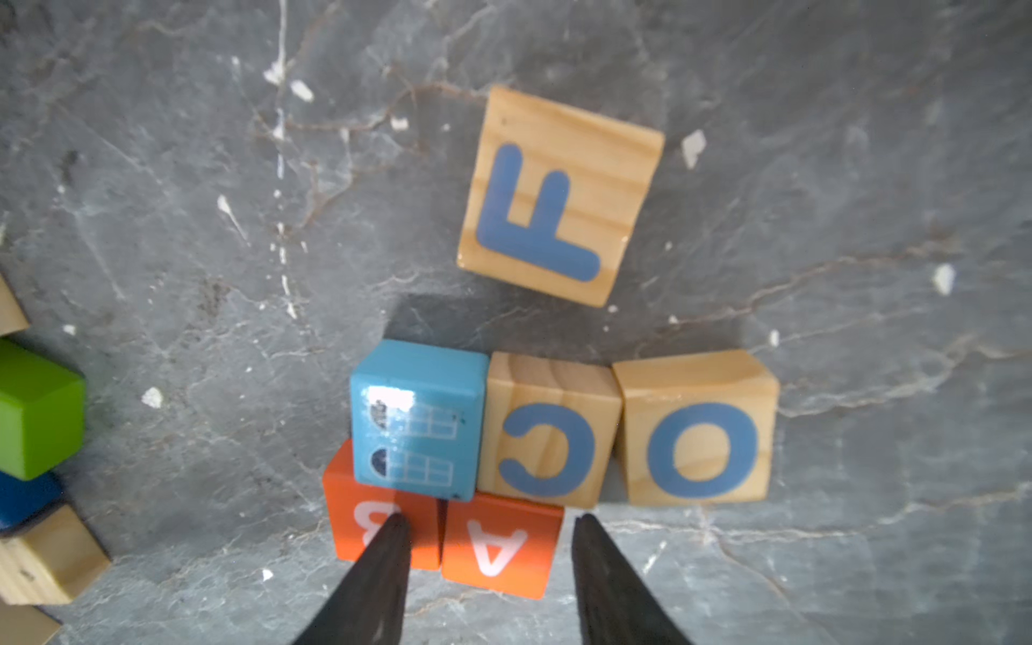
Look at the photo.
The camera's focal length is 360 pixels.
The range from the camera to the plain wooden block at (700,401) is 7.5 centimetres.
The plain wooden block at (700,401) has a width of 3.1 centimetres.
